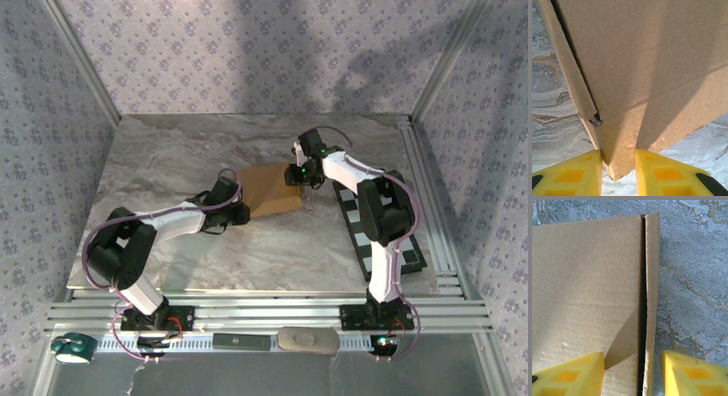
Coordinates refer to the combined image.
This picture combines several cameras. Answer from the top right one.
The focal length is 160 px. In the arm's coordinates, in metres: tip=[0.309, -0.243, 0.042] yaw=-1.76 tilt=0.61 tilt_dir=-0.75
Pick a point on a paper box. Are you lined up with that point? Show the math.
Paper box: at (658, 61)
Spot straight below the gripper: (617, 158)
Offset right in the picture ~ 0.024 m
Offset up in the picture ~ 0.057 m
Picture right, in the arm's axes = (cos(yaw), sin(yaw)) = (cos(-1.76), sin(-1.76)) = (-0.188, -0.982)
Picture up, in the arm's axes = (-sin(yaw), cos(yaw)) = (0.982, -0.188)
Move = offset right * picture right + offset up * picture up = 0.024 * (-0.188, -0.982) + 0.057 * (0.982, -0.188) = (0.051, -0.034) m
Target = tip + move = (0.309, -0.243) + (0.051, -0.034) = (0.360, -0.277) m
Length of the move = sqrt(0.051**2 + (-0.034)**2) = 0.061 m
Lined up (within 0.02 m)? 0.061 >= 0.02, so no
